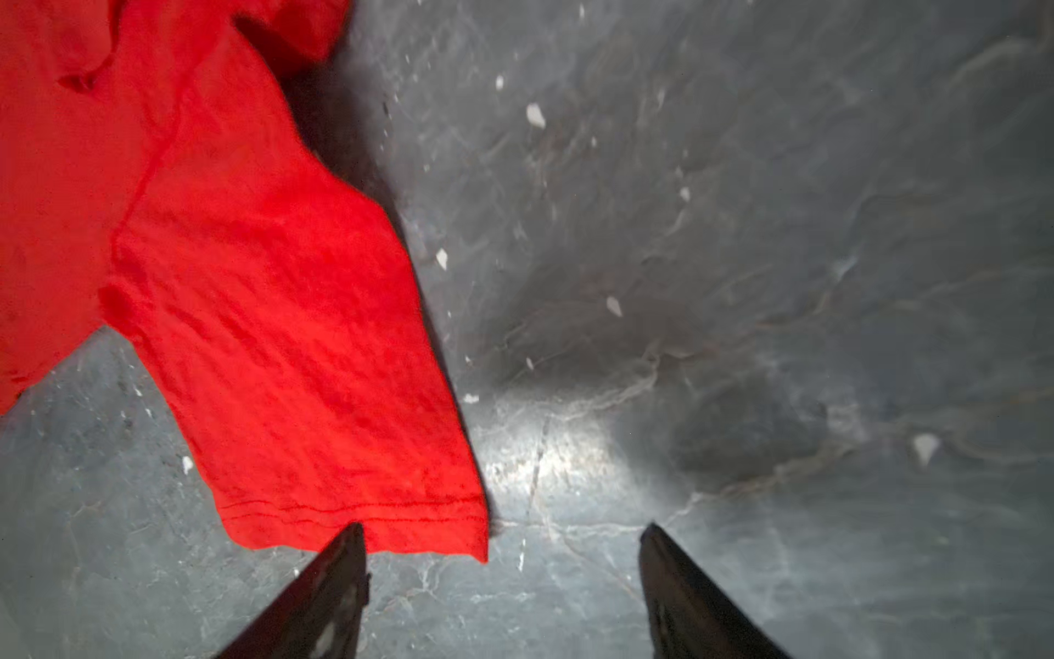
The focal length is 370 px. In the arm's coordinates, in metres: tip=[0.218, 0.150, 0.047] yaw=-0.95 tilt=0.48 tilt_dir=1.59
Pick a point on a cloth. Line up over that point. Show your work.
Cloth: pixel (184, 232)
Spot straight below the gripper: (542, 464)
Gap right in the image ≈ -0.170 m
Gap up in the image ≈ 0.076 m
Image right, in the arm's axes = (cos(yaw), sin(yaw)) = (cos(-0.95), sin(-0.95)) = (0.582, -0.813)
Image up, in the arm's axes = (-sin(yaw), cos(yaw)) = (0.813, 0.582)
Move = gap right × image right + gap up × image up = -0.170 × (0.582, -0.813) + 0.076 × (0.813, 0.582) = (-0.037, 0.182) m
Target = tip + move = (0.218, 0.150) + (-0.037, 0.182) = (0.181, 0.332) m
Length of the move = √((-0.037)² + 0.182²) = 0.186 m
Lined up before moving (within 0.02 m)? 0.186 ≥ 0.02, so no
